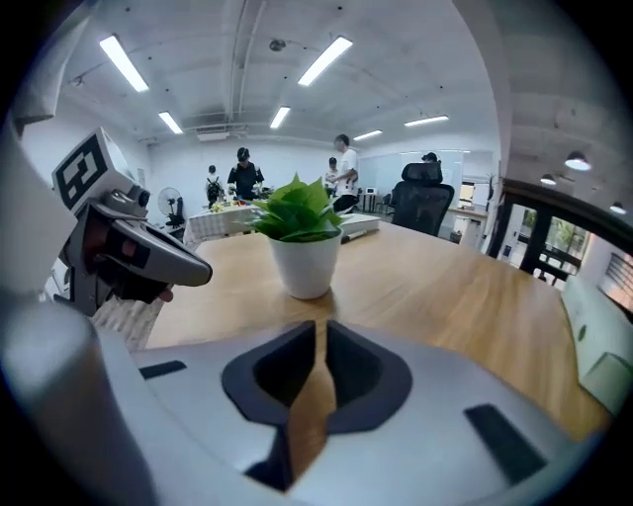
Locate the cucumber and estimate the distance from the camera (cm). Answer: I'd need a view that shows the cucumber, and this one doesn't.
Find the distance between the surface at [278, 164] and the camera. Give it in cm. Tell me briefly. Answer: Somewhere near 472 centimetres.
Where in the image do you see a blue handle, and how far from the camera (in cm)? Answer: This photo doesn't show any blue handle.
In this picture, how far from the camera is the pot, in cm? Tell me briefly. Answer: About 19 centimetres.
